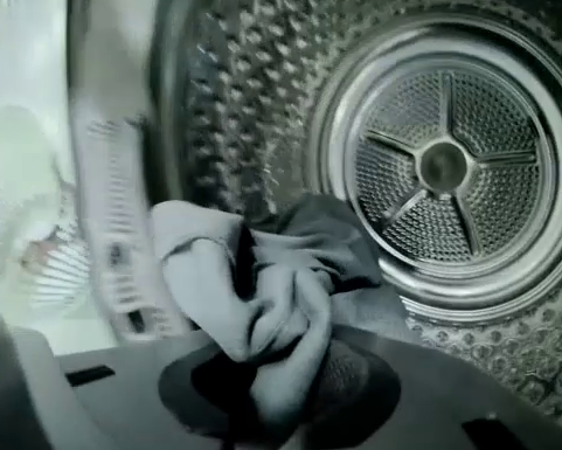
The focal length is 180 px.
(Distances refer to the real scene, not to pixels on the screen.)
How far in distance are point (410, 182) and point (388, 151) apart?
0.08 m

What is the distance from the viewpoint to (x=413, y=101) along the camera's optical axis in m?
0.26

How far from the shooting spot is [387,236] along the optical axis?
1.121 ft

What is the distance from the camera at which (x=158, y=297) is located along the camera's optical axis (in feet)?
0.36

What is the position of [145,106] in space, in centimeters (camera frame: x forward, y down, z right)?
(13.9, -12.4, -14.1)

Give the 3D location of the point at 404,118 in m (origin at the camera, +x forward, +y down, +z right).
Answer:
(0.281, -0.217, 0.247)

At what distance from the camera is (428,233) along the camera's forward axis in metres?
0.29

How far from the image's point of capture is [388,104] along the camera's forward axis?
29.2 cm

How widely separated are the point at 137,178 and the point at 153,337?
13.1 cm

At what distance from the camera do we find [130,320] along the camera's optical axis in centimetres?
9.3

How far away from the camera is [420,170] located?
280 millimetres

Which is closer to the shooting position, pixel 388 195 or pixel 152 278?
pixel 152 278

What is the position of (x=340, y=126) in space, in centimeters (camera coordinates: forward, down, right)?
(36.0, -22.3, 13.3)

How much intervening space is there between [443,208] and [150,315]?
0.45 metres

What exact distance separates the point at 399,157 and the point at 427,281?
256mm

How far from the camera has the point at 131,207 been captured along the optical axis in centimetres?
11.9

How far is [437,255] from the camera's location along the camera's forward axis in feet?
0.91

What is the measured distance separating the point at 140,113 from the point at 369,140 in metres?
0.40

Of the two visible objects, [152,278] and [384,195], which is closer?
[152,278]

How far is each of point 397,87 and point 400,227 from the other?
0.29 metres
